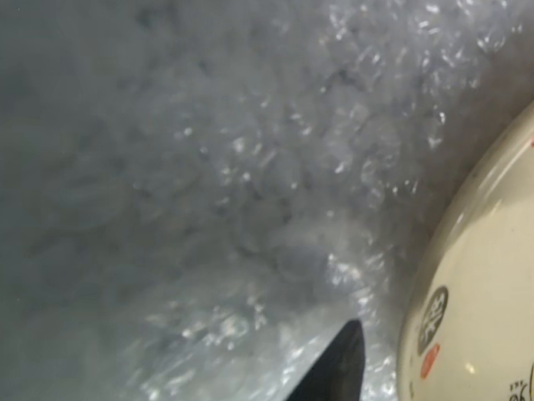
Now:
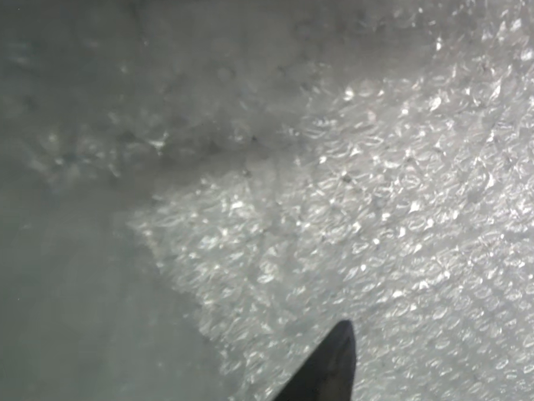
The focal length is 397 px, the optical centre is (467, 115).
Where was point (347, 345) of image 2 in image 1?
on the gripper
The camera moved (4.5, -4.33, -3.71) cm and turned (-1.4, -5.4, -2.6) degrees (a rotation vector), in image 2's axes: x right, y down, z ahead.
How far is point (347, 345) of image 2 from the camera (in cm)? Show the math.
In image 1: it moves with the camera, so can't triangulate
Depth by eye ~ 9.1 cm
